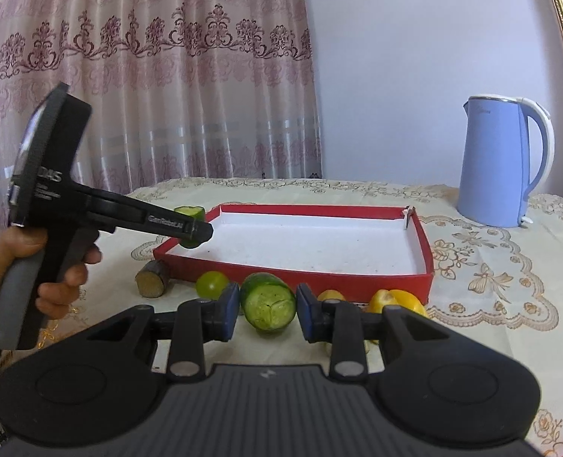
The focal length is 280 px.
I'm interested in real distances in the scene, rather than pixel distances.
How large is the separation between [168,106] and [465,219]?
1.056m

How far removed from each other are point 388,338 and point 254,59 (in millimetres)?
1353

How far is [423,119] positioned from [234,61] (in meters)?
0.853

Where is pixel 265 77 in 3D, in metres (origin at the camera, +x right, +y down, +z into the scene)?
(-0.073, -0.731, 1.221)

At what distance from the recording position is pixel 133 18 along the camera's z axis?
29.67 inches

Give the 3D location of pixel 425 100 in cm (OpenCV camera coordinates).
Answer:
(62.1, -53.4, 98.8)

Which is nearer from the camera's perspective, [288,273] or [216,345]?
[216,345]

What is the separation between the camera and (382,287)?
0.243 meters

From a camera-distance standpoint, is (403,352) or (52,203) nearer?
(403,352)

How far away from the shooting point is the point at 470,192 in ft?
1.407

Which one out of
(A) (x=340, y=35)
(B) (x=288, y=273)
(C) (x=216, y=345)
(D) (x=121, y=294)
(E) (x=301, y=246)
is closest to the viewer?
(C) (x=216, y=345)

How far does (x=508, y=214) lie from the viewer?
37.7cm

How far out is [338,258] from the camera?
346mm

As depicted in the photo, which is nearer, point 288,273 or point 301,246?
point 288,273

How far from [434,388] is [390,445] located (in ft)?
0.059

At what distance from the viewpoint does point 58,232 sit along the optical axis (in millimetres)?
143

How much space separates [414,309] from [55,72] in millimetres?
1169

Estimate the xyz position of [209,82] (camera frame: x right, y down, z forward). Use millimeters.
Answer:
(-302, -617, 1047)

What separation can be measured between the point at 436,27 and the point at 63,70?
1430 mm

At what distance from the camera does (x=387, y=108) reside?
113.2cm

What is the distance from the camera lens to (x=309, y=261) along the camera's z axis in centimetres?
34.5

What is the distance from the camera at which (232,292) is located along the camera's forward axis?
0.372 ft

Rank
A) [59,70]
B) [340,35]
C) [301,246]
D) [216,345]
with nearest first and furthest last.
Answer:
[216,345] < [301,246] < [59,70] < [340,35]
